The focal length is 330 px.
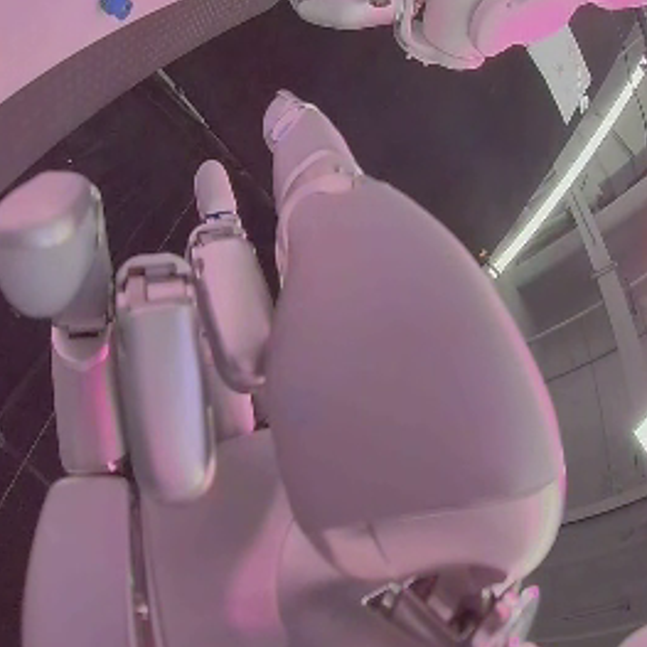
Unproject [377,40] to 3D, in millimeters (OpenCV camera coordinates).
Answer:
(172, -670, 830)

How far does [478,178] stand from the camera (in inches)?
41.54

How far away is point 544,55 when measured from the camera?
842 mm

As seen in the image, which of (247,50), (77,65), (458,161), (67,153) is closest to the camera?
(77,65)

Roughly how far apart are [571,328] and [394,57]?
8.777 ft

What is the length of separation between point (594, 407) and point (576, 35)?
8.423 ft

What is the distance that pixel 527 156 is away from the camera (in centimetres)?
102.0

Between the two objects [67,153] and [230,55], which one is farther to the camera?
[230,55]

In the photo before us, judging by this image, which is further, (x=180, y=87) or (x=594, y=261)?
(x=594, y=261)

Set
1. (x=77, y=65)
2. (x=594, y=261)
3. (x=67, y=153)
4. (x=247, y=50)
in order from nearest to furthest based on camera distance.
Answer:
(x=77, y=65)
(x=67, y=153)
(x=247, y=50)
(x=594, y=261)

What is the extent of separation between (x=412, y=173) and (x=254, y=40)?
2.032 feet

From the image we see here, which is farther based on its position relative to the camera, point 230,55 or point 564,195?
point 564,195

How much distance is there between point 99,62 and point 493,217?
1.25m

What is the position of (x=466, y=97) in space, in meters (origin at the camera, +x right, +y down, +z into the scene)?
(0.482, -0.573, 0.920)

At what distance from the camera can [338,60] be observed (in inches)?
33.73

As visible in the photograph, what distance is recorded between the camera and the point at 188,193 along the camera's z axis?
0.90m

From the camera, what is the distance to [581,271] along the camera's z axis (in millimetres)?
2344

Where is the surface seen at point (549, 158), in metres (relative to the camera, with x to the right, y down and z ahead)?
(0.870, -0.452, 1.020)

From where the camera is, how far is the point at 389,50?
0.84 metres

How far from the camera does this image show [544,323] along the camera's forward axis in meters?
2.55

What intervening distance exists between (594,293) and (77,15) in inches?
128.54

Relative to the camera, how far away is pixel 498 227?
115.0 centimetres

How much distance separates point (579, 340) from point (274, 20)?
305.8 cm
